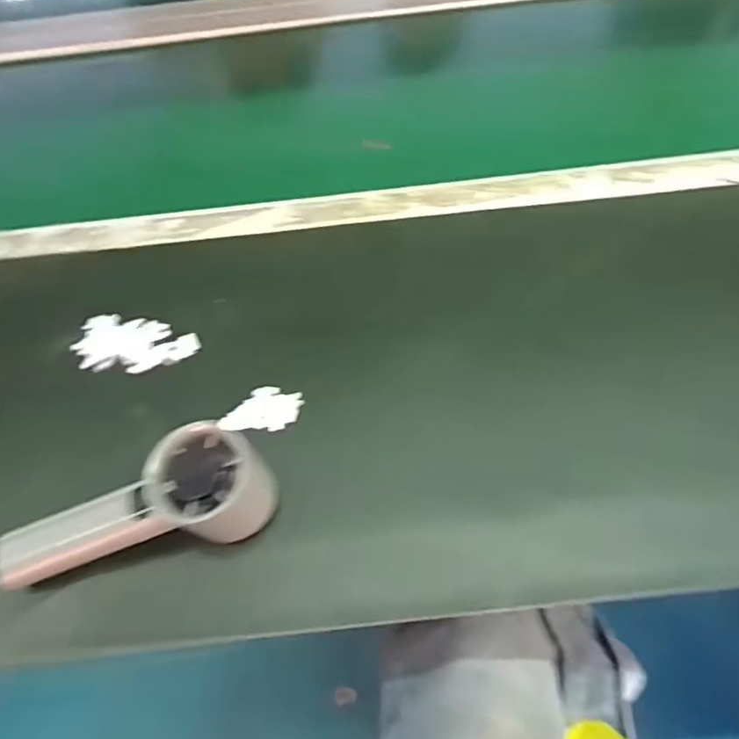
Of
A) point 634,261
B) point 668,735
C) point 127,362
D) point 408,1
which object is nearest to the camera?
point 127,362

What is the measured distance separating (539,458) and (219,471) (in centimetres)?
25.6

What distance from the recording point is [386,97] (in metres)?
1.342

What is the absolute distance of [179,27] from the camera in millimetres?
1114

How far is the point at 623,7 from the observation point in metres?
1.241

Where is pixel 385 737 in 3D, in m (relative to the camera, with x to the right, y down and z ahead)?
(0.011, 0.265, 0.427)

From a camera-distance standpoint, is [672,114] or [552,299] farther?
[672,114]

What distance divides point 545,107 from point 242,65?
66.3 centimetres

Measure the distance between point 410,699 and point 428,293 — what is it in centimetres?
30.0

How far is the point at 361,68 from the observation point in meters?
1.303

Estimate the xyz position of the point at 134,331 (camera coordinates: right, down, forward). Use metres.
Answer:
(-0.170, -0.027, 0.427)

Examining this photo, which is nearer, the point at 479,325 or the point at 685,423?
the point at 685,423

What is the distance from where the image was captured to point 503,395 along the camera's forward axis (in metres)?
0.473

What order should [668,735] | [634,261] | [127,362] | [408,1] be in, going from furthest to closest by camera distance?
[408,1] > [668,735] > [634,261] > [127,362]

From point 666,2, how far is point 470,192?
105.3 centimetres

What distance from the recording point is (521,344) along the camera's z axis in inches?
18.60

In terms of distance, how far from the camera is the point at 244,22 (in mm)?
1168

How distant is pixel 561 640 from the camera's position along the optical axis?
1.582 ft

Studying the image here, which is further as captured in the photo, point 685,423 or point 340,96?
point 340,96

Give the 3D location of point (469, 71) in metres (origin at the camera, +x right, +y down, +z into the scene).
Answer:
(0.216, -0.645, 1.337)

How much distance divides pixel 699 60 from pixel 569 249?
44.50 inches

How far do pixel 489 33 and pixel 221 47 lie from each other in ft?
1.814

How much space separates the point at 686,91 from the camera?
1350 mm
